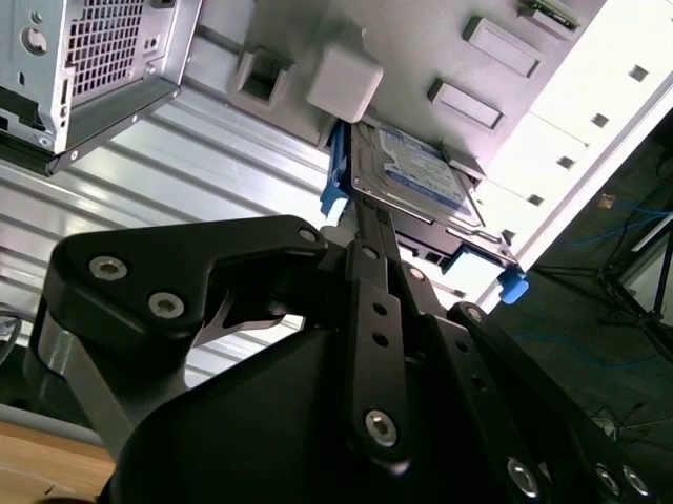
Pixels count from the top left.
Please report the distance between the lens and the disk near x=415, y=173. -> About 25.8 centimeters.
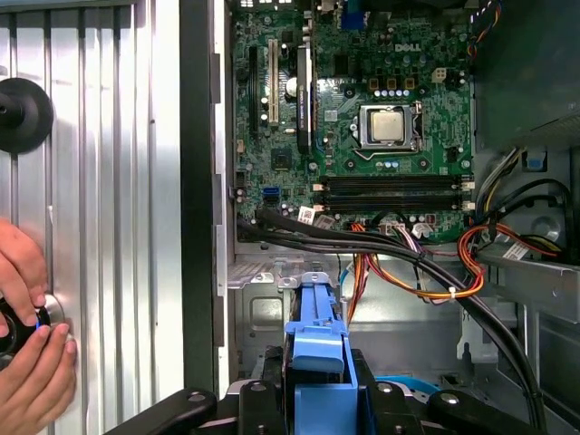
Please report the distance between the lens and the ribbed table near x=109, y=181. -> About 39.8 centimeters.
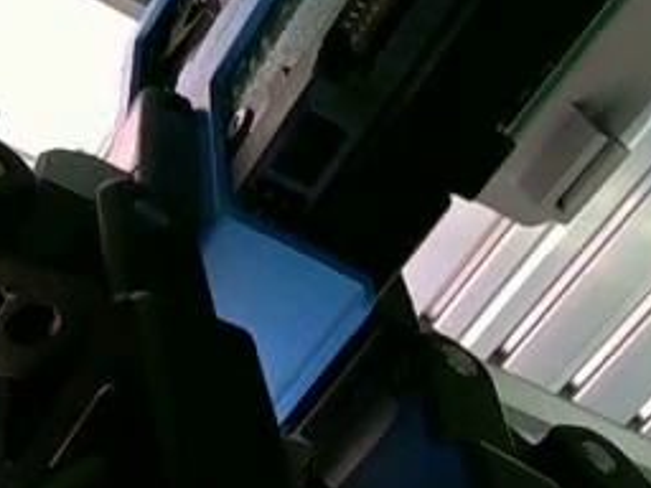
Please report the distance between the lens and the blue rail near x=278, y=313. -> About 13.7 centimeters.
